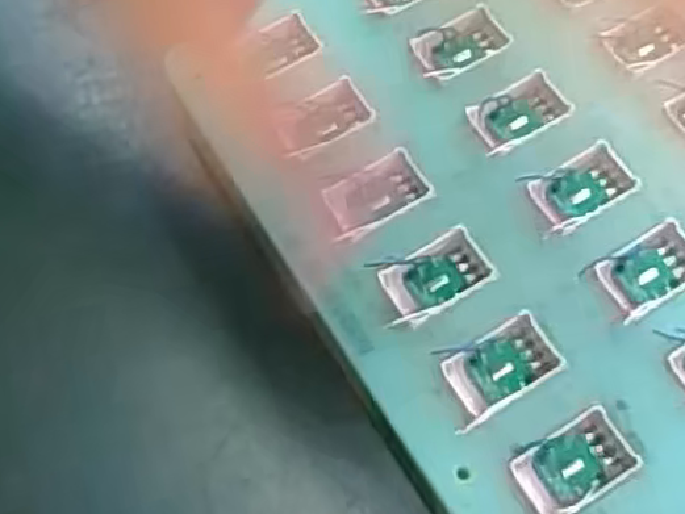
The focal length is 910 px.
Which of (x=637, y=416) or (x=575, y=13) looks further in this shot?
(x=575, y=13)

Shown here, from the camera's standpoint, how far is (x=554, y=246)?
0.275 metres

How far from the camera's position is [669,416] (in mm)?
257

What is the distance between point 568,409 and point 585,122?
0.093 metres

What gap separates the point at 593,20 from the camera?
307 millimetres

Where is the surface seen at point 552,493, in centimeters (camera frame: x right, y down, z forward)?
(5.7, 6.4, 25.5)

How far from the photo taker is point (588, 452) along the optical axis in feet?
0.851

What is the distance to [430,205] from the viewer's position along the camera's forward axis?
0.280 m

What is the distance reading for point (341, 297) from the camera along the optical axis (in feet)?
0.883

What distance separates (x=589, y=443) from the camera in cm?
26.1

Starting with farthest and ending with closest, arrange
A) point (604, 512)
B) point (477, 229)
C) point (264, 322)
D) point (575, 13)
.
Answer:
point (264, 322), point (575, 13), point (477, 229), point (604, 512)

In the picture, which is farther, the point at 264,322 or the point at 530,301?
the point at 264,322

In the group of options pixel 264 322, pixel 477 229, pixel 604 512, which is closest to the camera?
pixel 604 512

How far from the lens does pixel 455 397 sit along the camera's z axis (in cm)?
25.9

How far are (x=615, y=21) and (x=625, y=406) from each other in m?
0.131

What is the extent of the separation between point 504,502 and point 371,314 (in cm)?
6.2

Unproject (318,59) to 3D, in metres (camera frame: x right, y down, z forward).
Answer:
(-0.008, -0.067, 0.303)

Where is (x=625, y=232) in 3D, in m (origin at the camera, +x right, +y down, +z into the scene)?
(0.085, -0.008, 0.277)

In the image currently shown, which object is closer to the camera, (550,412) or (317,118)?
(550,412)

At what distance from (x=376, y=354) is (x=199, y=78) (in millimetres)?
109

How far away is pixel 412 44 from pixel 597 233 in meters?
0.087

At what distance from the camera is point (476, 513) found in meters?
0.248

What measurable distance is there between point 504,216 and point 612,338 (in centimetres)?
4.7
